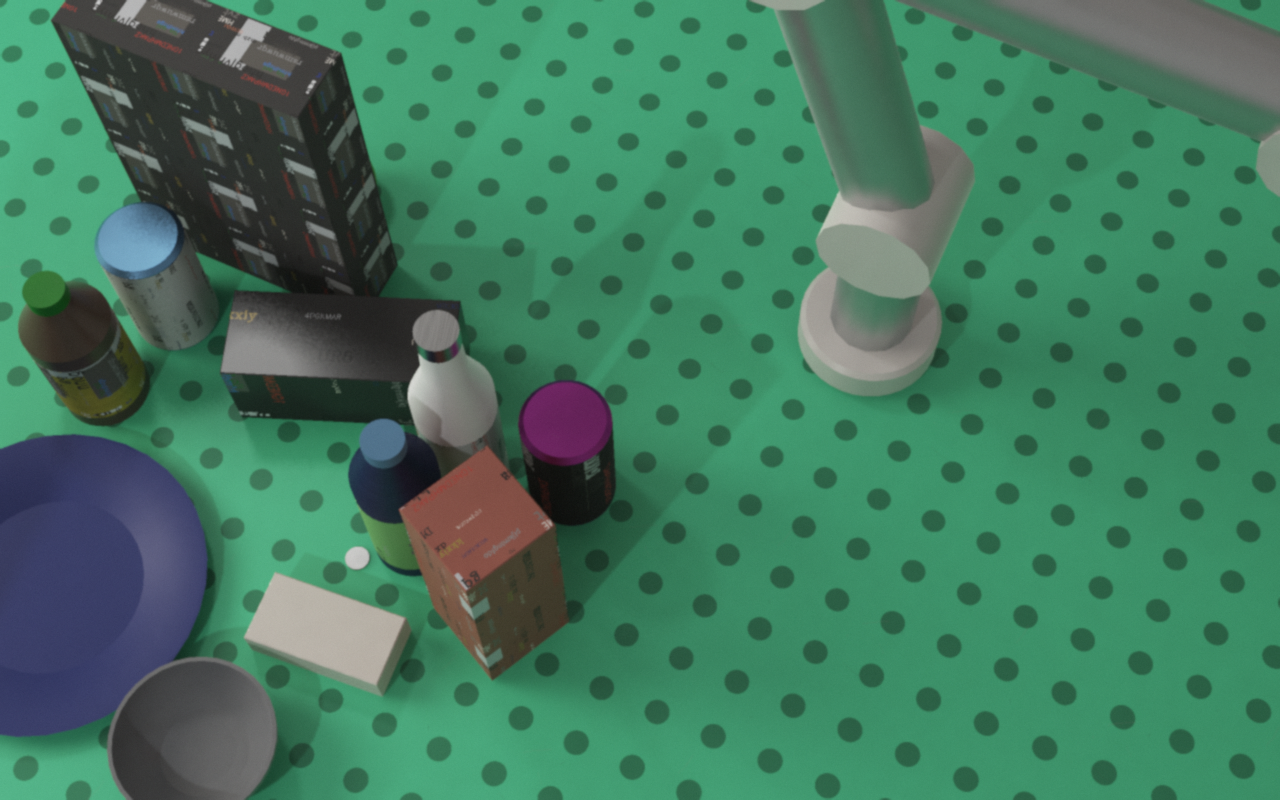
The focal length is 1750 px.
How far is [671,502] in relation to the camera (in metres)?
1.322

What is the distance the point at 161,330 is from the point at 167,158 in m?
0.140

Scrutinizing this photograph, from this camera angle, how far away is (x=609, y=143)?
4.795 ft

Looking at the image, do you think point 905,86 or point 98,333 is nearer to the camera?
point 905,86

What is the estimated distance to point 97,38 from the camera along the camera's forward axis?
1165mm

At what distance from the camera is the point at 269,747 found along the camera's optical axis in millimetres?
1220

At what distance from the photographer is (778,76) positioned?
148.9cm

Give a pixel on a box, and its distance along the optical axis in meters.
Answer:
[237,138], 1.202 meters

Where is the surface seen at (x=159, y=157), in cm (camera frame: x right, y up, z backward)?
(-35.4, 17.9, -128.8)

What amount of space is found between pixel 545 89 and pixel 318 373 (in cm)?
35.3

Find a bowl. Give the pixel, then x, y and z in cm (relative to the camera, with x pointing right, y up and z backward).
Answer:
(193, 733), at (-31.8, -23.7, -124.4)

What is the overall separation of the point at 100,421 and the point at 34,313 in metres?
0.132

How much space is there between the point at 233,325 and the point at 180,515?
0.147 meters

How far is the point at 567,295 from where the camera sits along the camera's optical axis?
1.399 metres

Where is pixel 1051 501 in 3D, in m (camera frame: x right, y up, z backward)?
(0.310, -0.077, -1.319)

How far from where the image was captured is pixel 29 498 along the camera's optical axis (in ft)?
4.333

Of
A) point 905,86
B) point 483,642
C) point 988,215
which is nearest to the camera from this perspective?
point 905,86

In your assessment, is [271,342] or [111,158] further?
[111,158]

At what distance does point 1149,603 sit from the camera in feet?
4.212
